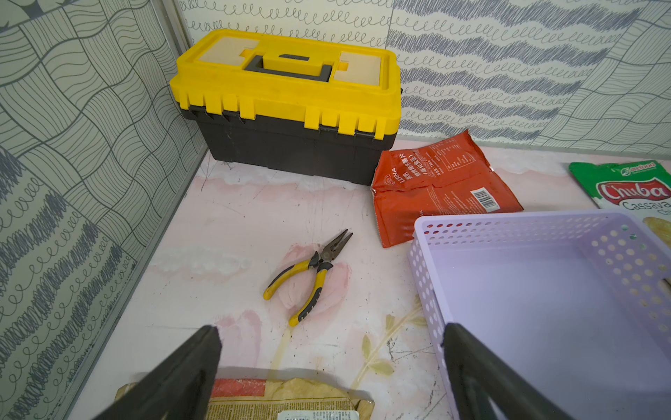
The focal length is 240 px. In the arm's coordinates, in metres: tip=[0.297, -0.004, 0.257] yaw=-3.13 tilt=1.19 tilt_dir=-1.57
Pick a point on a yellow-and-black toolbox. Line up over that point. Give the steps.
Yellow-and-black toolbox: at (292, 104)
Where the gripper would land: (326, 391)
Gap right in the image ~ -0.055 m
Gap up in the image ~ 0.304 m
Image right, in the arm's axes = (cos(yaw), sin(yaw)) = (cos(-3.13), sin(-3.13)) = (-1.000, -0.012)
Image up, in the arm's axes = (-sin(yaw), cos(yaw)) = (0.012, -1.000)
Move = gap right * image right + gap up * image up = -0.055 * (-1.000, -0.012) + 0.304 * (0.012, -1.000) = (0.059, -0.303) m
New position = tip + move = (0.297, -0.004) + (0.059, -0.303) = (0.356, -0.307) m
Distance to move = sqrt(0.059**2 + (-0.303)**2) = 0.309 m
Already lined up (within 0.02 m)? 0.309 >= 0.02, so no
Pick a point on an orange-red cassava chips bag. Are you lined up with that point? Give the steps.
Orange-red cassava chips bag: at (439, 178)
Where the gripper would land: (326, 391)
Gap right in the image ~ 0.218 m
Gap up in the image ~ 0.317 m
Image right, in the arm's axes = (cos(yaw), sin(yaw)) = (cos(-3.13), sin(-3.13)) = (-1.000, -0.012)
Image up, in the arm's axes = (-sin(yaw), cos(yaw)) = (0.012, -1.000)
Move = gap right * image right + gap up * image up = 0.218 * (-1.000, -0.012) + 0.317 * (0.012, -1.000) = (-0.214, -0.320) m
New position = tip + move = (0.297, -0.004) + (-0.214, -0.320) = (0.083, -0.324) m
Distance to move = sqrt((-0.214)**2 + (-0.320)**2) = 0.385 m
Lined up (within 0.02 m)? 0.385 >= 0.02, so no
